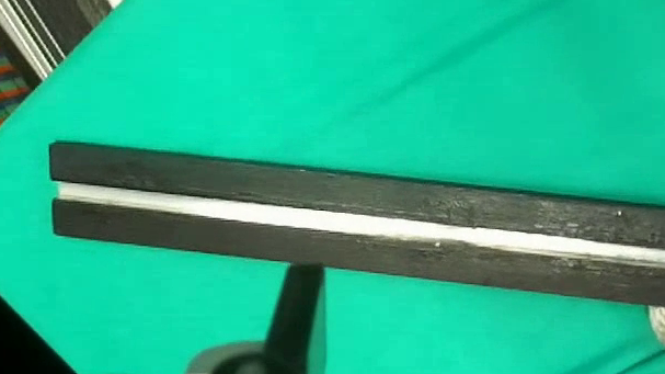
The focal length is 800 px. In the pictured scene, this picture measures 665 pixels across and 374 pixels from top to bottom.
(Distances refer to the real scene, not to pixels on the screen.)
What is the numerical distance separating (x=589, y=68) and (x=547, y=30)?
3.8 centimetres

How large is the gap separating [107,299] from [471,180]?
279 mm

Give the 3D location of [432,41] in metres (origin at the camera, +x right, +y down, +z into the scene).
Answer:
(0.066, -0.097, 0.529)

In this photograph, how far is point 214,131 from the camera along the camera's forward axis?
0.564 metres

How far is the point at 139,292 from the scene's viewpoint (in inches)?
23.52

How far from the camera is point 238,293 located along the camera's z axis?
0.586 meters

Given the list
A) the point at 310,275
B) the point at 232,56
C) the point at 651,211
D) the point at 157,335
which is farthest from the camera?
the point at 157,335

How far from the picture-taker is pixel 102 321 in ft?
1.993

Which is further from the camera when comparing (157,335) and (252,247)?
(157,335)

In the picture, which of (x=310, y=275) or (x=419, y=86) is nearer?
(x=310, y=275)

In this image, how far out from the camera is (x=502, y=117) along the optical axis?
20.95 inches

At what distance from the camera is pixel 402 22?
529 mm

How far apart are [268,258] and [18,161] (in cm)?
19.3

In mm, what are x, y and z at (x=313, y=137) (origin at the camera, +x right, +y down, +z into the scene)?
(-12, -34, 554)

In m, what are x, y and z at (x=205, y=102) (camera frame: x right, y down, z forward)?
(-0.086, -0.058, 0.561)

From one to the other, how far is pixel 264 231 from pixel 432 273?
0.119 meters

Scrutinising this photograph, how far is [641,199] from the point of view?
530mm

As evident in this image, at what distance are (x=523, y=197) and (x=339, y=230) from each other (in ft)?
0.413

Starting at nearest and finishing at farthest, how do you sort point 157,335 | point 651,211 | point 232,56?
point 651,211 → point 232,56 → point 157,335

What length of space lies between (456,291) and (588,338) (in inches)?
3.89

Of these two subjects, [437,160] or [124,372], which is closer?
[437,160]

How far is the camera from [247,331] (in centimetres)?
59.1

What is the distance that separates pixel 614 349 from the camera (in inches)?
21.72
